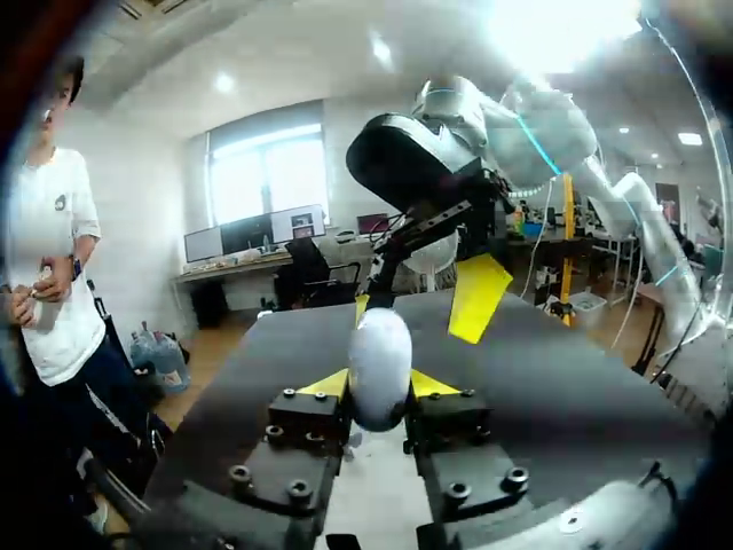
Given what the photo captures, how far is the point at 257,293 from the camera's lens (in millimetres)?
2675

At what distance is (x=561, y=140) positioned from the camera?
18.7 cm

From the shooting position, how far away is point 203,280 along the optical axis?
7.809 ft

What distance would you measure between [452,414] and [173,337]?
240.7cm

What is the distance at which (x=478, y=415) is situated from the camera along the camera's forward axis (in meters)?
0.068

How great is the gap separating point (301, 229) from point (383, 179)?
2295 mm

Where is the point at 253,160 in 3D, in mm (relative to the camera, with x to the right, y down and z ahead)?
(-1505, -1455, 2402)

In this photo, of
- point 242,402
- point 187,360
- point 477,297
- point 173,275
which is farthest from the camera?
point 173,275

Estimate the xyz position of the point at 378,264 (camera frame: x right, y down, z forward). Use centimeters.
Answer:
(0.1, -1.5, 21.9)

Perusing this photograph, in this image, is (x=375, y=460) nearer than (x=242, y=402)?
Yes

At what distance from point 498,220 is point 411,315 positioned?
42.8cm

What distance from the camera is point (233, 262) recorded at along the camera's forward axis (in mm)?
2019

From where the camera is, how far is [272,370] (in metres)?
0.363

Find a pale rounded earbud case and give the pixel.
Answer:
[378,364]

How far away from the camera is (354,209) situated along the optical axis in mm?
2608

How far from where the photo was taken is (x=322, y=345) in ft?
1.436

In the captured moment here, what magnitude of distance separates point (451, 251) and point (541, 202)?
7.599ft

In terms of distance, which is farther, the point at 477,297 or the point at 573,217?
the point at 573,217
